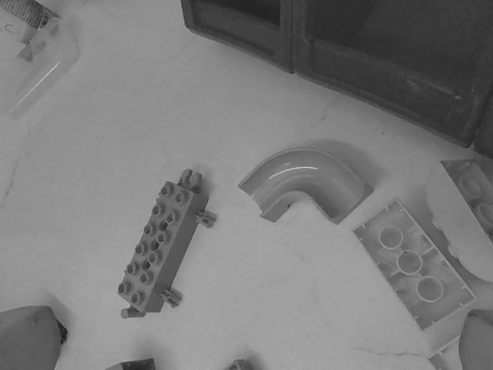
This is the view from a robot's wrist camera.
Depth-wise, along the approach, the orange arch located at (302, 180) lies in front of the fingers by 168 mm.
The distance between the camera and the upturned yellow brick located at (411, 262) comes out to 212 mm.
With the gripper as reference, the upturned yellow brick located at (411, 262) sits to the right.
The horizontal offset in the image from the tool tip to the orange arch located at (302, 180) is 29 mm right.
